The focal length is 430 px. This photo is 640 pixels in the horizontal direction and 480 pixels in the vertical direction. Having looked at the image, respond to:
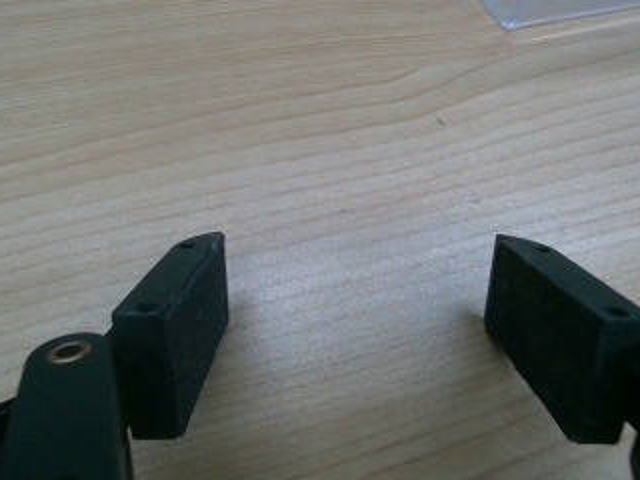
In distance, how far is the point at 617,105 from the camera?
5.65 inches

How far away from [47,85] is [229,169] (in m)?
0.08

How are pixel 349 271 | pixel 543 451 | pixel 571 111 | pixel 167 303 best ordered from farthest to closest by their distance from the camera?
pixel 571 111, pixel 349 271, pixel 543 451, pixel 167 303

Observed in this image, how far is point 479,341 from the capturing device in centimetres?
10.4

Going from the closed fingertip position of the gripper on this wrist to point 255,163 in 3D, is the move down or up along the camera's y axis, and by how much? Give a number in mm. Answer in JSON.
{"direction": "up", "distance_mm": 30}

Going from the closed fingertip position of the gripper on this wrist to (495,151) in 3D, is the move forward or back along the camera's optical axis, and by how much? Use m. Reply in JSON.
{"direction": "forward", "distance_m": 0.022}

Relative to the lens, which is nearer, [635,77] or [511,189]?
[511,189]

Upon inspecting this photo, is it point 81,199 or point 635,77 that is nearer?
point 81,199

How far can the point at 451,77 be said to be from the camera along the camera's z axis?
0.15 m

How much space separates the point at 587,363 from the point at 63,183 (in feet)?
0.45

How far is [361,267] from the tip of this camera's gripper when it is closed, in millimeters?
3

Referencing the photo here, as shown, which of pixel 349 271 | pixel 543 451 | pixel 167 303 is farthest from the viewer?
pixel 349 271

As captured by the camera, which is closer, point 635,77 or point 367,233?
point 367,233

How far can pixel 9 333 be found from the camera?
0.10 m

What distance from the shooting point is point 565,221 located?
121 millimetres

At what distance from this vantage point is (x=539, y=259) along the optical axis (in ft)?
0.26

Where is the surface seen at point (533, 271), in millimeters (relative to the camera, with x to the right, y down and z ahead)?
(38, 5, 76)

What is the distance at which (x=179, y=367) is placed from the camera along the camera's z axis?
0.07m

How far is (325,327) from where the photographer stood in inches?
4.17

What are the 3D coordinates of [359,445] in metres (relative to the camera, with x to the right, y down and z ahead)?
(0.008, 0.044, 0.093)

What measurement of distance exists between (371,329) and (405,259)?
0.02m

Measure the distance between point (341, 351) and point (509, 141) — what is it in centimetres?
8.6

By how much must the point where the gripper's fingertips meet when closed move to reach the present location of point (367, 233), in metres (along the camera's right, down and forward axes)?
(0.004, -0.008, 0.007)

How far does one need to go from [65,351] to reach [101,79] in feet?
0.39

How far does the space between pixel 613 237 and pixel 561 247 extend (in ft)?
0.05

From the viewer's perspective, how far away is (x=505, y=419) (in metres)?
0.10

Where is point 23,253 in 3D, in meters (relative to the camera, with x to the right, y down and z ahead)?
(-0.081, 0.004, 0.116)
